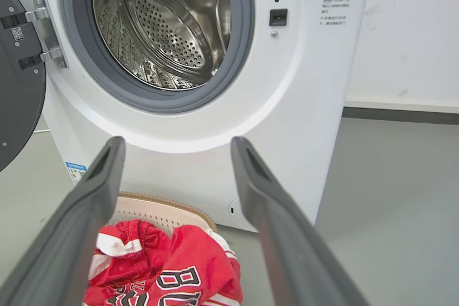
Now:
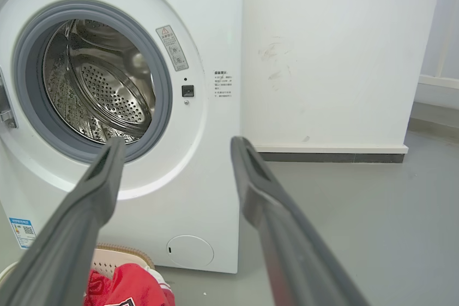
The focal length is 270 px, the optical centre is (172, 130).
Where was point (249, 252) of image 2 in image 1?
[322, 220]
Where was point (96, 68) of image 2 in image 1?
[152, 2]
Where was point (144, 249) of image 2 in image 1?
[204, 208]
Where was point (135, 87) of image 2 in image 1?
[196, 24]
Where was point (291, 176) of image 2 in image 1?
[378, 138]
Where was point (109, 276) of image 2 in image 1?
[166, 232]
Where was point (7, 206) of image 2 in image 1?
[62, 150]
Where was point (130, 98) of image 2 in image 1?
[189, 38]
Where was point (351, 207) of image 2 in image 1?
[455, 179]
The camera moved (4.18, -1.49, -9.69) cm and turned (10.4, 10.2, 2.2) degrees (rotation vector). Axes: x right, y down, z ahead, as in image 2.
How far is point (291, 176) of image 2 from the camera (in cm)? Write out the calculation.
Match in image 1: (378, 138)
Lens distortion: too large to triangulate
Estimated depth ≈ 105.6 cm
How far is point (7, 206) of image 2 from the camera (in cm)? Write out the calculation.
Match in image 1: (62, 150)
Lens distortion: small
With the camera's turn undone = (62, 150) rotated by (-10.4, -10.2, -2.2) degrees = (-2, 211)
Shift in x = -2 − 7 = -9 px, too small to triangulate
Estimated depth ≈ 70.3 cm
